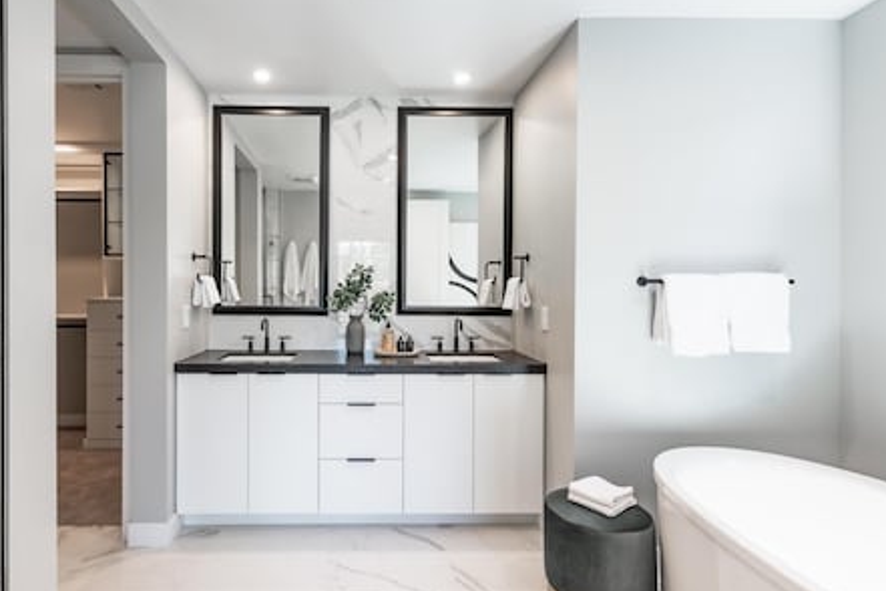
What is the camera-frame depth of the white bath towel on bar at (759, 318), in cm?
228.7
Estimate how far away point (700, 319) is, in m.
2.262
